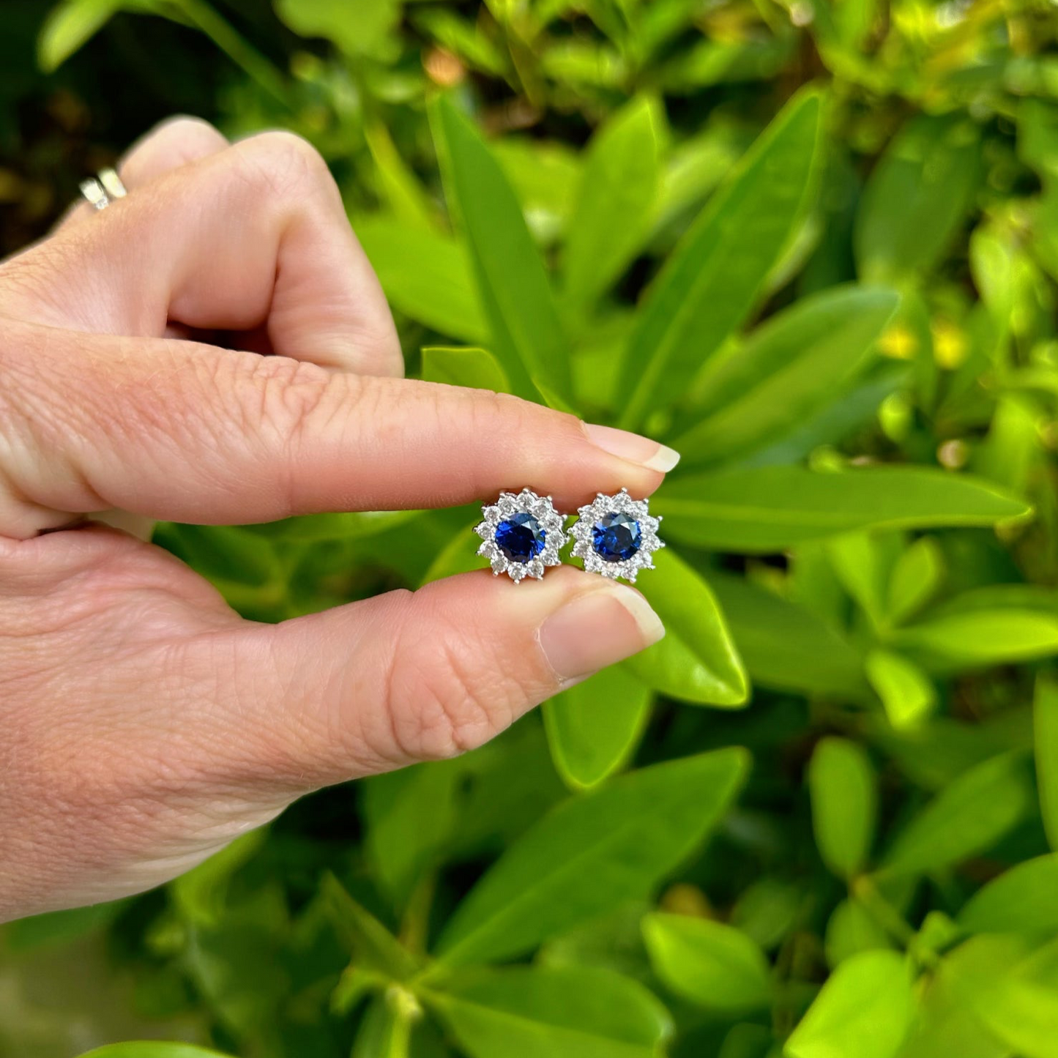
**Question:** Does a 29 mm opening suffice to grasp the white gold setting seen at (601, 513) across its width?
A. No
B. Yes
**Answer:** B

**Question:** How wide is the stud earring seen at (522, 534) where the fingers would close on it?
**Answer:** 11 mm

**Question:** distance from the stud earring seen at (522, 534) to the white gold setting seen at (601, 513)?
**Answer:** 11 mm

